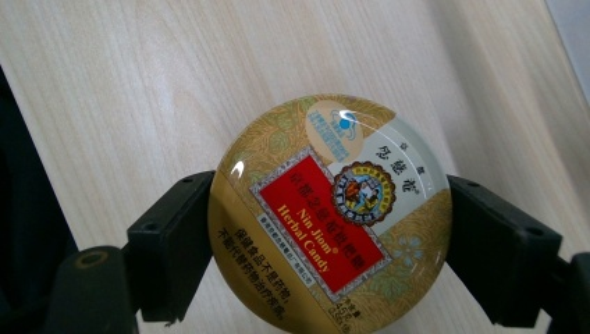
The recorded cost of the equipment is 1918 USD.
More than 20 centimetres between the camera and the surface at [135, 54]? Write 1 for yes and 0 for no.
0
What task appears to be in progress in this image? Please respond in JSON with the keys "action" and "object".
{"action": "grasping", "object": "round tin"}
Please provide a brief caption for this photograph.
Herbal candy tin between gripper fingers
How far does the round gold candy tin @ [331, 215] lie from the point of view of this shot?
7.3 centimetres.
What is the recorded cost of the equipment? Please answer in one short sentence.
The recorded cost of the equipment is 1918 USD.
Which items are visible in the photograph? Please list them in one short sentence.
The photograph shows a round, decorated tin, black gripper fingers and a light wood-grain surface.
